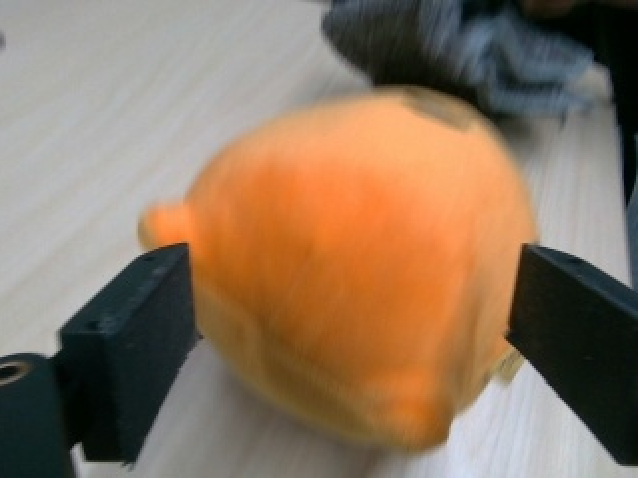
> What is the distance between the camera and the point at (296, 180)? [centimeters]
9.6
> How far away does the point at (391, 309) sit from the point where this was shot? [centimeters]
10.1
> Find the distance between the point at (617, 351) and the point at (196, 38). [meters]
0.414
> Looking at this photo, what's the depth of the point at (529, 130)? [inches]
13.0
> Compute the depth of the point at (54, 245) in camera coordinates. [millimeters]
228
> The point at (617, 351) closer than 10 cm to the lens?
yes
